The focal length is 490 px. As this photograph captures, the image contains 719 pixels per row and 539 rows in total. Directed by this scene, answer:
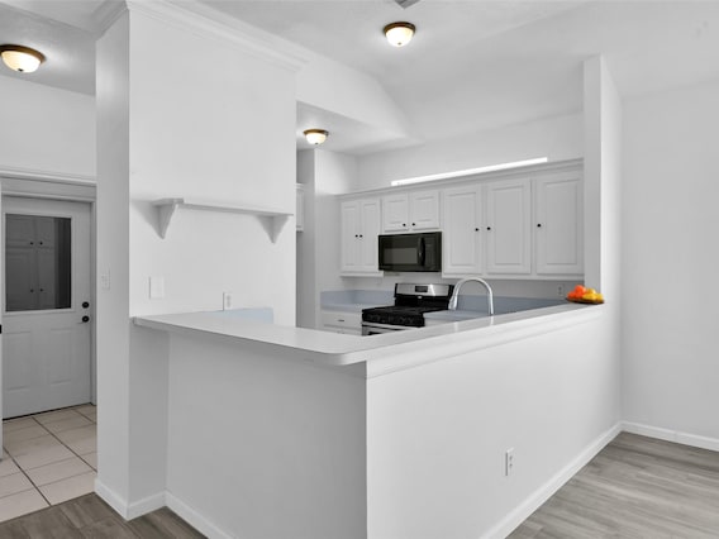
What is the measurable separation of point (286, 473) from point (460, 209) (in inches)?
128

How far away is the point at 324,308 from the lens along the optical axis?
538 centimetres

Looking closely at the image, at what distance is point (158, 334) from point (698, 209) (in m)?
3.83

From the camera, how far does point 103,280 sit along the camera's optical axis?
279 cm

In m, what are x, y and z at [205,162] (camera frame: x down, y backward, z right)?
(-0.65, -2.93, -0.93)

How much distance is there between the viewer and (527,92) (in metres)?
4.10

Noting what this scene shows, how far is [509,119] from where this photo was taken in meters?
4.59

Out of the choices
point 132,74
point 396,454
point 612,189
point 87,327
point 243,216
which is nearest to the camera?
point 396,454

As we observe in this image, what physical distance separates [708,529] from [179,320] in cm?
282

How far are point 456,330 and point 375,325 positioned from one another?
2819mm

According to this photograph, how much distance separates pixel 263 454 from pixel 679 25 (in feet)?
11.5

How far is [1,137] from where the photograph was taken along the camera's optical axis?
3.41 meters

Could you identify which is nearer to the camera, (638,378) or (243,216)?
(243,216)

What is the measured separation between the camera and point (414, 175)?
213 inches

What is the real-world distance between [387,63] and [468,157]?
1452 millimetres

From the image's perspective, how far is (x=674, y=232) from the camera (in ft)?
12.4

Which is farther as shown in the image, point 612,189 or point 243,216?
point 612,189

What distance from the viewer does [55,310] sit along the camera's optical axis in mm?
4471

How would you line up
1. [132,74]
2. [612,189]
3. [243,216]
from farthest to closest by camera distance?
[612,189], [243,216], [132,74]

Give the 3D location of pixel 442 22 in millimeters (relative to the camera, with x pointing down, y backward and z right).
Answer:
(-1646, -3263, 550)

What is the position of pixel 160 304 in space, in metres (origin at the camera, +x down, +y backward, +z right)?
(0.19, -2.68, -1.11)

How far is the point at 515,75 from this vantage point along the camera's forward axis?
391 cm

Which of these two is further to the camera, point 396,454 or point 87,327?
point 87,327
